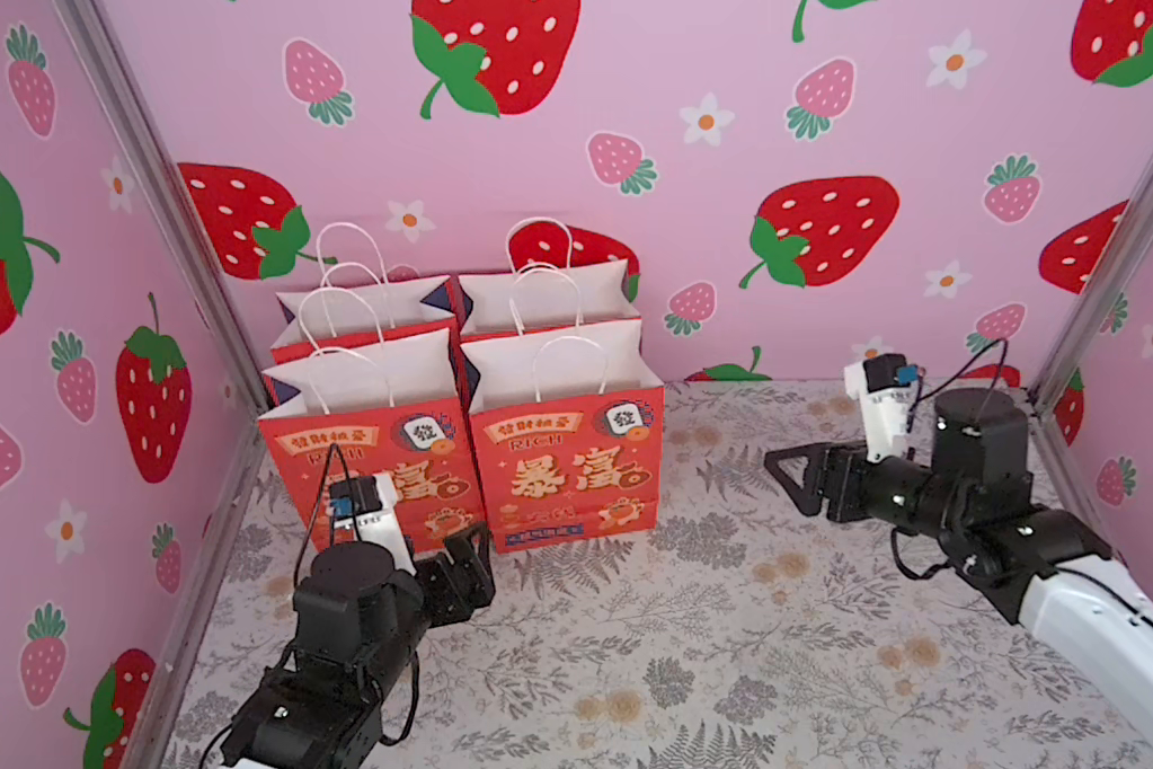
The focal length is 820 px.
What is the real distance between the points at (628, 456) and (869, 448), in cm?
31.7
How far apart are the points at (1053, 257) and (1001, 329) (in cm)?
12.8
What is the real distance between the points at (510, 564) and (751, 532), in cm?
31.8
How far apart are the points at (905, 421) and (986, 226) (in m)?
0.50
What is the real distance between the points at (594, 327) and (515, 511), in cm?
23.9
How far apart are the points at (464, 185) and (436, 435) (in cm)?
34.0
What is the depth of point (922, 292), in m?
1.15
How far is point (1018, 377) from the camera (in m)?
1.27
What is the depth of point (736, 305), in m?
1.16
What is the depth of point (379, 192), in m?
1.02
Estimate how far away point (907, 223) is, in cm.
106.4
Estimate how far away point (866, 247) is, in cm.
109.6
